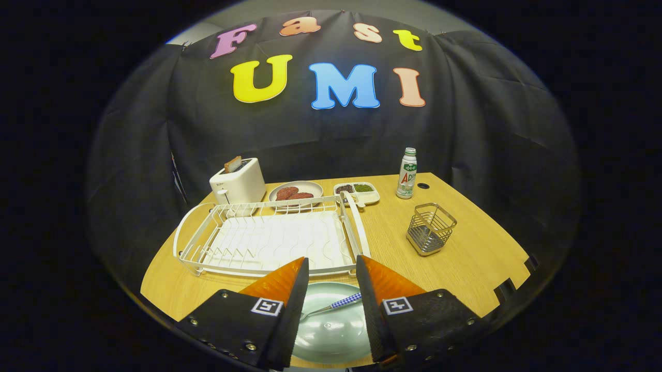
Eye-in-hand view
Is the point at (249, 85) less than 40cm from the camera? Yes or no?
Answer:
No.
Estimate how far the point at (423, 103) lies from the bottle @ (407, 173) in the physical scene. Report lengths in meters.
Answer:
0.63m.
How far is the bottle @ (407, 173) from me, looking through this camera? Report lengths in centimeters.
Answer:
51cm.
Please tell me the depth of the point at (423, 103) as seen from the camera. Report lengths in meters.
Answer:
0.75m.
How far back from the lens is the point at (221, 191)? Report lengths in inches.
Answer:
16in.
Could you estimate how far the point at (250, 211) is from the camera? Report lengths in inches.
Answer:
19in.
